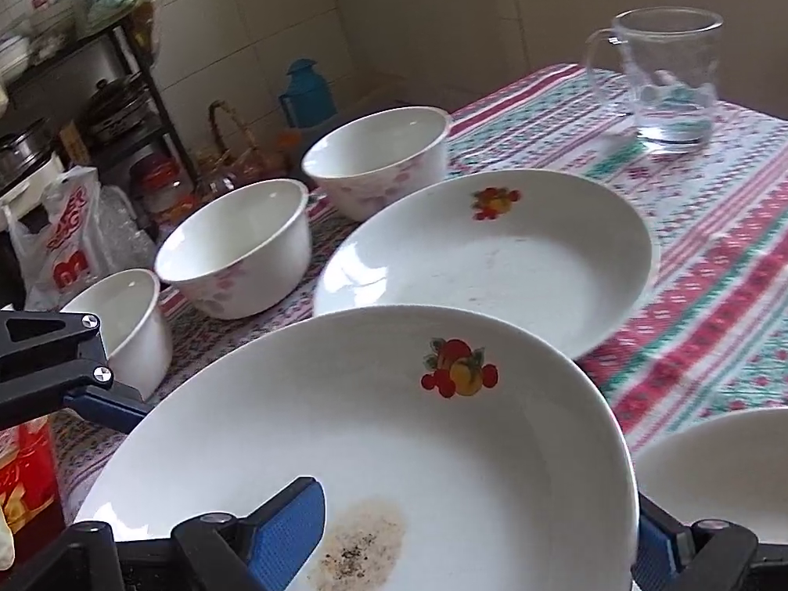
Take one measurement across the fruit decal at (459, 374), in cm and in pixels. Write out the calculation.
Physical size: about 1.7 cm
Opposite edges: (459, 340), (459, 394)
Apparent size = 394 - 340 = 54 px
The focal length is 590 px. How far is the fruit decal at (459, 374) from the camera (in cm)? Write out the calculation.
Distance = focal length * physical size / apparent size = 590 * 1.7 / 54 = 18.6 cm
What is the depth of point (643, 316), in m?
0.294
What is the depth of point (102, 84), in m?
1.260
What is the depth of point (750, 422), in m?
0.195
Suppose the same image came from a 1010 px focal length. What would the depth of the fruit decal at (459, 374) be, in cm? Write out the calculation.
Distance = focal length * physical size / apparent size = 1010 * 1.7 / 54 = 31.8 cm
